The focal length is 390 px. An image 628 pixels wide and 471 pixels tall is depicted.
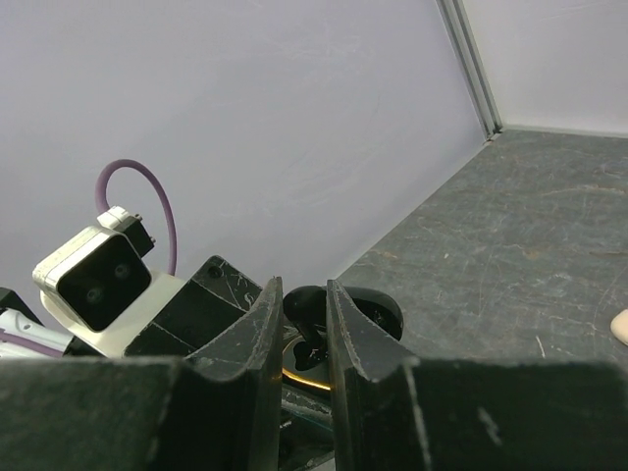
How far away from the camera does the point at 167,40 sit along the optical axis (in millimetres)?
568

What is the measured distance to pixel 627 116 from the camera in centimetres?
60.6

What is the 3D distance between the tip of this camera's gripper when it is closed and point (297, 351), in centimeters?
4.3

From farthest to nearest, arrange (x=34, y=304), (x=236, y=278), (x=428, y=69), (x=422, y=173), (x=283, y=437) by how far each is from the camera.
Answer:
1. (x=422, y=173)
2. (x=428, y=69)
3. (x=34, y=304)
4. (x=236, y=278)
5. (x=283, y=437)

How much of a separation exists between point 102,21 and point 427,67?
56.9cm

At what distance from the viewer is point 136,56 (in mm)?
559

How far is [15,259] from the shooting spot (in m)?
0.577

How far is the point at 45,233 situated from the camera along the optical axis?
582 millimetres

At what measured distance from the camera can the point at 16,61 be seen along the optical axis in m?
0.505

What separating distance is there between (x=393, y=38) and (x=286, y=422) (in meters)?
0.727

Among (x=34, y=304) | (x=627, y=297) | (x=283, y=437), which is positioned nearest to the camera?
(x=283, y=437)

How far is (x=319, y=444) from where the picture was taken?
6.42 inches

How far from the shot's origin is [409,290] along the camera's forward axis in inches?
24.04

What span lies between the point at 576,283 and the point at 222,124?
1.844 feet

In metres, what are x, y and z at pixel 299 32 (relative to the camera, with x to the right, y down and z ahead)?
(-0.021, -0.342, 0.641)

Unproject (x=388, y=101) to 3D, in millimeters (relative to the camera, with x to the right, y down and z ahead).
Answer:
(148, -263, 746)

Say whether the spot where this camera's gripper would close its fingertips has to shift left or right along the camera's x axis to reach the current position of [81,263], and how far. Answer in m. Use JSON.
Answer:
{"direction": "left", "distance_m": 0.110}

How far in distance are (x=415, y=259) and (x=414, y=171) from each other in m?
0.247

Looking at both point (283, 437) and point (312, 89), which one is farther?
point (312, 89)

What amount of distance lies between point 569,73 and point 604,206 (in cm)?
25.8

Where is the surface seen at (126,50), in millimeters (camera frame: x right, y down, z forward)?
(-270, -270, 551)

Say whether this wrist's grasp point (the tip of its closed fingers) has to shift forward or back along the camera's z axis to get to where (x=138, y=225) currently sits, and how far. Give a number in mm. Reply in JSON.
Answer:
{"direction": "forward", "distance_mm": 71}

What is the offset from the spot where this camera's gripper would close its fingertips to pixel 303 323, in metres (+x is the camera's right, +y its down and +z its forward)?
(-0.001, 0.014, 0.003)

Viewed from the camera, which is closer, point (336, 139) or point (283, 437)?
point (283, 437)

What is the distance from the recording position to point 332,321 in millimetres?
103

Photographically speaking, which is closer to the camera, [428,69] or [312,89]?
[312,89]

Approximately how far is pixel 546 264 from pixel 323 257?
409mm
